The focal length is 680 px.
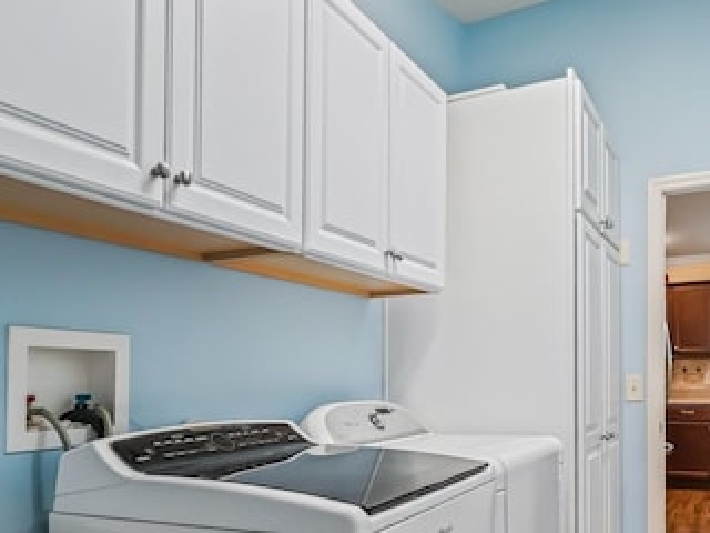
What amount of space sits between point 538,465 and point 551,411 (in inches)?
15.9

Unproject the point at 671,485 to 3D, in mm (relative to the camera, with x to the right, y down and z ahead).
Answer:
(3234, 2223, 6473)

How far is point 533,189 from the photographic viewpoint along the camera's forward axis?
96.6 inches

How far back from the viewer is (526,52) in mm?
3442

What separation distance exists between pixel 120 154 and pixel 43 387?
522 mm

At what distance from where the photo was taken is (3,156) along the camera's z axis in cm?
104

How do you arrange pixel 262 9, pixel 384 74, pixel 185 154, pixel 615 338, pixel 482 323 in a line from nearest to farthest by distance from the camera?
pixel 185 154
pixel 262 9
pixel 384 74
pixel 482 323
pixel 615 338

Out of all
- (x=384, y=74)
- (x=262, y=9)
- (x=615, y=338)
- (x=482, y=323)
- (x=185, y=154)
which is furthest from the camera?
(x=615, y=338)

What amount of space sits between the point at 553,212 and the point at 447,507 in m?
1.39

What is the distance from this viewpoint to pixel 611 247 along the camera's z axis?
2.91 metres

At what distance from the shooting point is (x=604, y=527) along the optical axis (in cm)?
258

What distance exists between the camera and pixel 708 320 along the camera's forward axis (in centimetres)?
685

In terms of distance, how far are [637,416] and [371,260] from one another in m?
1.75

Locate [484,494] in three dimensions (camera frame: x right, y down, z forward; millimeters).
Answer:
(298, 521, 1481)

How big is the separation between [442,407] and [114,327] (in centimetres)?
131

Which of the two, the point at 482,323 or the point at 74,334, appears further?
the point at 482,323

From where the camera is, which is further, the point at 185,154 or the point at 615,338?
the point at 615,338

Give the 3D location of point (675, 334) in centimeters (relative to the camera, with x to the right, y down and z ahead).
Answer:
(340, 72, 694)

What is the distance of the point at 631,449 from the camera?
115 inches

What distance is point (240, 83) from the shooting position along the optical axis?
1.49 meters

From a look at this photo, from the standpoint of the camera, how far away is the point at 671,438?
6.52 m

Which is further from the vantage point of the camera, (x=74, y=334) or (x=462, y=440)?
(x=462, y=440)

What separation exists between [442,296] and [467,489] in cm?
123
